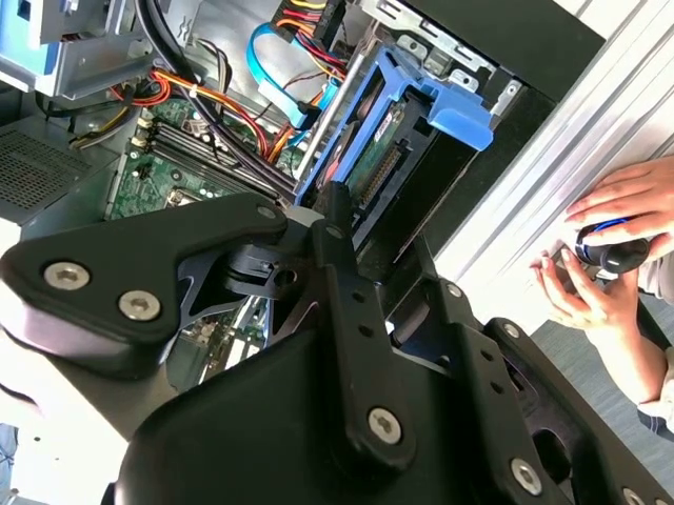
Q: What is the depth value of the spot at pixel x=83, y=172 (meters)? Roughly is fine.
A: 0.37 meters
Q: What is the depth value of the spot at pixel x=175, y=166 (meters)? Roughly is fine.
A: 0.41 meters
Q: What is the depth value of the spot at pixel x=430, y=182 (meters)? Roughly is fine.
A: 0.13 meters
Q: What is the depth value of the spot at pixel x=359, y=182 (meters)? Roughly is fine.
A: 0.14 meters
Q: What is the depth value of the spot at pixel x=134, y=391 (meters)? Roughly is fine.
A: 0.07 meters
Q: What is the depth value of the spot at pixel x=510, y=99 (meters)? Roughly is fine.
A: 0.23 meters
